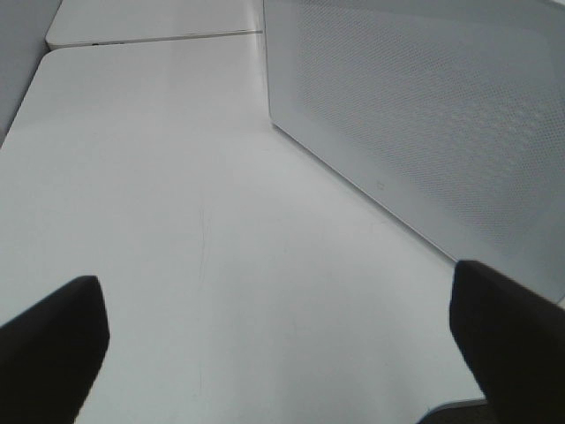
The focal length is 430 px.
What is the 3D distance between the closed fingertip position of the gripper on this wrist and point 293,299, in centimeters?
28.0

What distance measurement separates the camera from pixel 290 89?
463 mm

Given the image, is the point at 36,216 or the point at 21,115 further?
the point at 21,115

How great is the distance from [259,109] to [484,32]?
0.339 m

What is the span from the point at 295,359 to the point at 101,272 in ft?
0.664

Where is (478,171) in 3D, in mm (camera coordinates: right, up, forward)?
(143, 15, 317)

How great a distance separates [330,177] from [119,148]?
25.7 centimetres

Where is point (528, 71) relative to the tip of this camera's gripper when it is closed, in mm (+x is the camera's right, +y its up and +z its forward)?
(141, 101, 130)

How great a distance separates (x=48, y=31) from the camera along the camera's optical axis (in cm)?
70.8

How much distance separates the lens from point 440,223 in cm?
38.5

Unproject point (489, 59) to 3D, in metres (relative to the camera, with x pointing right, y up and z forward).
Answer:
(0.126, 0.080, 0.266)

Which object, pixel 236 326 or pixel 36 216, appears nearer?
pixel 236 326

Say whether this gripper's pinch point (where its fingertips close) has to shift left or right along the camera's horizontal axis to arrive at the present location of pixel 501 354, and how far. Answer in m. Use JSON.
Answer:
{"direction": "right", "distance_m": 0.050}

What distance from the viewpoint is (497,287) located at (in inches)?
3.96

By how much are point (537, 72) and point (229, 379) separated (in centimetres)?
30.4

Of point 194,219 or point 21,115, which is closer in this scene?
point 194,219

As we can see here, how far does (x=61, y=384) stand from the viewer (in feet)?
0.322

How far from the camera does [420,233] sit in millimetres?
418

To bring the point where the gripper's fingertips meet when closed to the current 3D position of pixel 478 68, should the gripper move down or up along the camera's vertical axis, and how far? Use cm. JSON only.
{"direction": "up", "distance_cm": 11.0}

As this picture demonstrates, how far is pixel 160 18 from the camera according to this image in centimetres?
72.3

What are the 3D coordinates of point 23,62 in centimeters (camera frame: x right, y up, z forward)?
(-36.1, 18.3, 61.6)

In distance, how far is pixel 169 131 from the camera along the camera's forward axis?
54.6 centimetres

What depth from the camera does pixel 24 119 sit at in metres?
0.572

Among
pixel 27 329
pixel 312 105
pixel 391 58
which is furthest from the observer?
pixel 312 105

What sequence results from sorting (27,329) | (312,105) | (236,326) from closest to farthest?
(27,329), (236,326), (312,105)

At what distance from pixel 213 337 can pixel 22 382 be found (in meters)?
0.302

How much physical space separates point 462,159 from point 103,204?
0.360 metres
